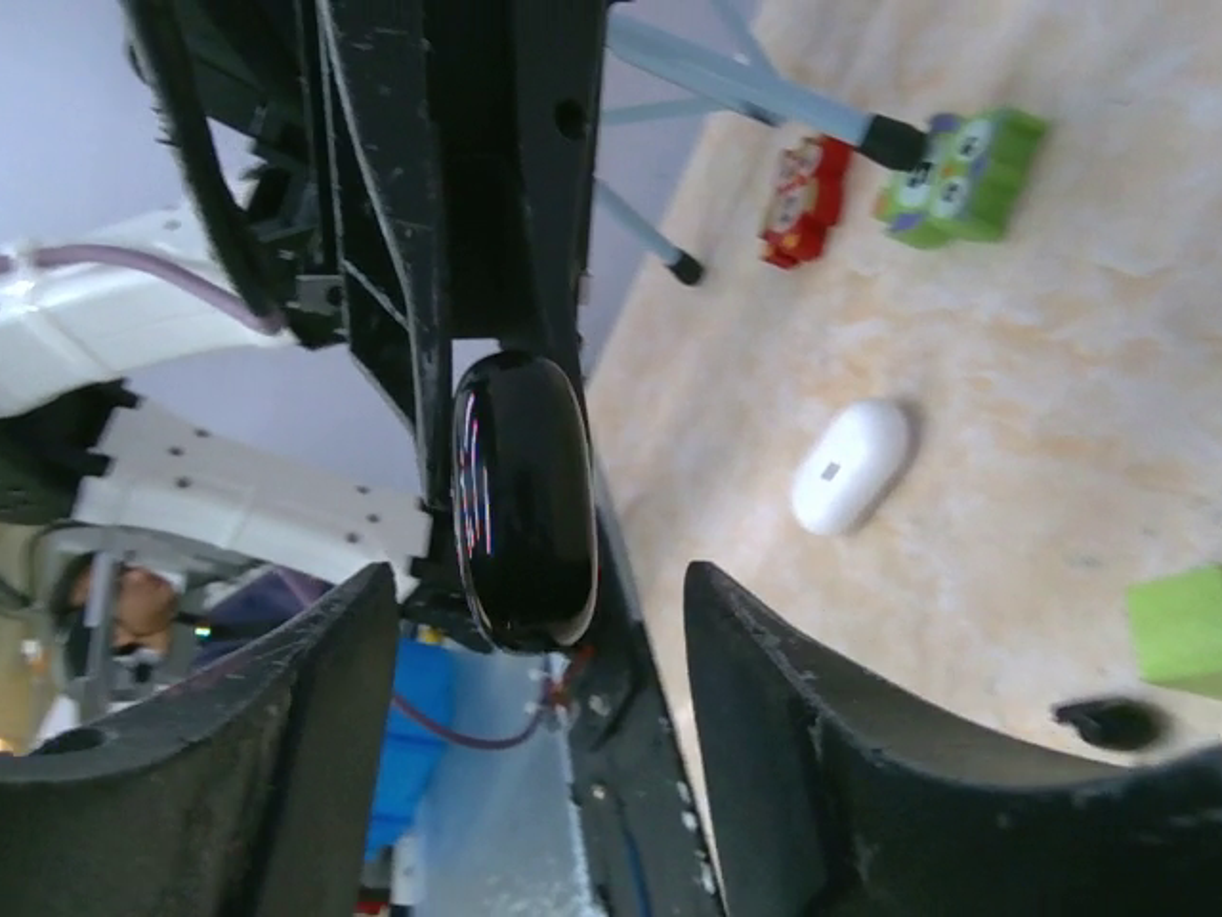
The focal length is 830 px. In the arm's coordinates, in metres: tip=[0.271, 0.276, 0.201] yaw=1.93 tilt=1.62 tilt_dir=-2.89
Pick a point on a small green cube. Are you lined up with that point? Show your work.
Small green cube: pixel (1219, 621)
Where the gripper would land if it went straight down: (541, 577)
Offset right in the picture ≈ 0.028 m
Offset up in the picture ≈ 0.020 m, after correcting for the viewing angle (in raw pixels, the point is below the landing spot)
Picture right, in the arm's axes = (cos(yaw), sin(yaw)) = (cos(1.93), sin(1.93)) = (-0.352, 0.936)
Picture up, in the arm's axes = (-sin(yaw), cos(yaw)) = (-0.936, -0.352)
Move = offset right × picture right + offset up × picture up = 0.028 × (-0.352, 0.936) + 0.020 × (-0.936, -0.352) = (-0.029, 0.019) m
Goal = tip + move = (0.271, 0.276) + (-0.029, 0.019) = (0.242, 0.295) m
Distance to move = √((-0.029)² + 0.019²) = 0.035 m
Lined up (within 0.02 m)? 0.035 ≥ 0.02, so no
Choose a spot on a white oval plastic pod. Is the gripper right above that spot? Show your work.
White oval plastic pod: pixel (846, 472)
Where the gripper would land if it went straight down: (541, 577)
Offset right in the picture ≈ -0.060 m, after correcting for the viewing angle (in raw pixels, the point is right of the landing spot)
Offset up in the picture ≈ 0.157 m
Picture right, in the arm's axes = (cos(yaw), sin(yaw)) = (cos(1.93), sin(1.93)) = (-0.352, 0.936)
Picture up, in the arm's axes = (-sin(yaw), cos(yaw)) = (-0.936, -0.352)
Move = offset right × picture right + offset up × picture up = -0.060 × (-0.352, 0.936) + 0.157 × (-0.936, -0.352) = (-0.126, -0.111) m
Goal = tip + move = (0.271, 0.276) + (-0.126, -0.111) = (0.145, 0.165) m
Distance to move = √((-0.126)² + (-0.111)²) = 0.168 m
Lined up (within 0.02 m)? 0.168 ≥ 0.02, so no
